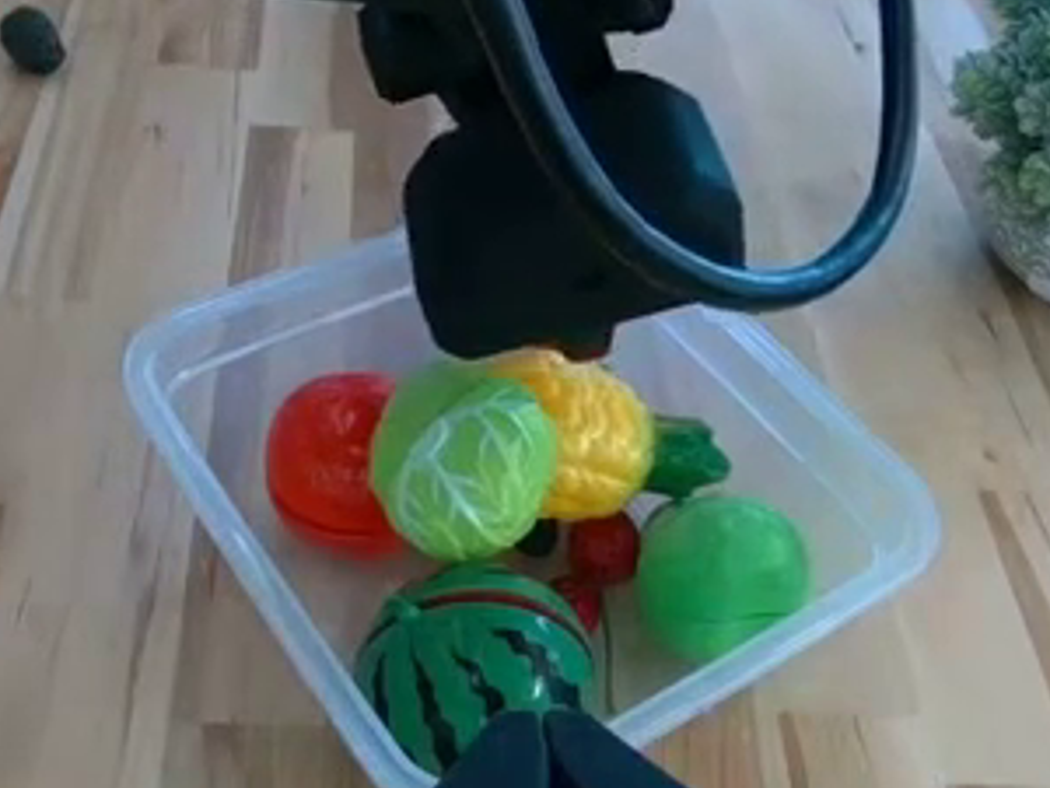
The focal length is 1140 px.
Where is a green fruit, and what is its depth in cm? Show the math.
Position in the image: (467, 436)
Edges: (375, 436), (544, 492)
Apparent size = √((544 - 375)² + (492 - 436)²) = 178 px
Actual size ≈ 4.7 cm
Depth = focal length · actual size / apparent size = 1140 · 4.7 / 178 = 30.1 cm
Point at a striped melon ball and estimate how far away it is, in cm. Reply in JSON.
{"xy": [474, 649], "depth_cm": 27.5}
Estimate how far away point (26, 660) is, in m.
0.34
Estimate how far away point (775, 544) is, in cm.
32.4
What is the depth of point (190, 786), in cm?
31.8
